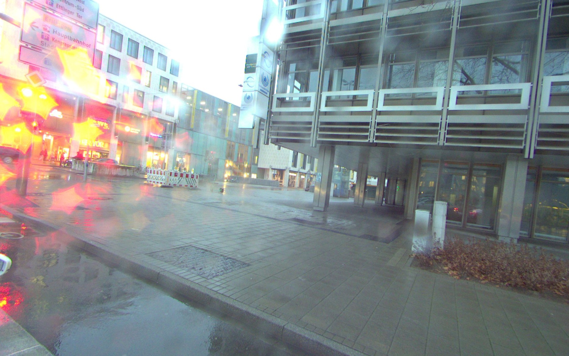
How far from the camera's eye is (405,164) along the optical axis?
18252mm

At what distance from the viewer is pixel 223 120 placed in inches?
2664

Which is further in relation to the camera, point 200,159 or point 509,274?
point 200,159

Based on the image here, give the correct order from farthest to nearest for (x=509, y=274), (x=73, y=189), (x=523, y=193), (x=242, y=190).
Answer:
(x=242, y=190) → (x=73, y=189) → (x=523, y=193) → (x=509, y=274)

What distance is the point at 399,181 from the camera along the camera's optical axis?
34.1m

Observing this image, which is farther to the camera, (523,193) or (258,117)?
(258,117)

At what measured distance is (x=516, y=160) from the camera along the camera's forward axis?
1063cm

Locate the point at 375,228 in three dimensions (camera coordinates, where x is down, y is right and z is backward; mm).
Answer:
(1486, 3260, -10692)

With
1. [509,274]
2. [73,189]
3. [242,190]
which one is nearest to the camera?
[509,274]

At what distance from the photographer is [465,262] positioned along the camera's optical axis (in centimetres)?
563

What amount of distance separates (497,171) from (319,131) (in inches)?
385

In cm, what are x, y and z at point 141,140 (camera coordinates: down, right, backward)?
(-770, -2548, -5176)

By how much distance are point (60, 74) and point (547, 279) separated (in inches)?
559

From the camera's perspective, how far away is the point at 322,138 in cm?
1274

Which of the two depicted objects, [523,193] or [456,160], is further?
[456,160]

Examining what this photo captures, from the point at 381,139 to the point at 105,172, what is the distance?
22060mm

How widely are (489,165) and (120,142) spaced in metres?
51.7

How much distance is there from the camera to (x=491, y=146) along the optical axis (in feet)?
32.0

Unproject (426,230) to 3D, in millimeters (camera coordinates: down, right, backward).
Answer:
(1084, 3557, -7384)

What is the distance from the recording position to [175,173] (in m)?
19.4

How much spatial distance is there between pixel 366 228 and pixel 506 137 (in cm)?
539

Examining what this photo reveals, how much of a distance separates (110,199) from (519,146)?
14020 mm

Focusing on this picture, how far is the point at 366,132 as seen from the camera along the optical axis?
42.1ft
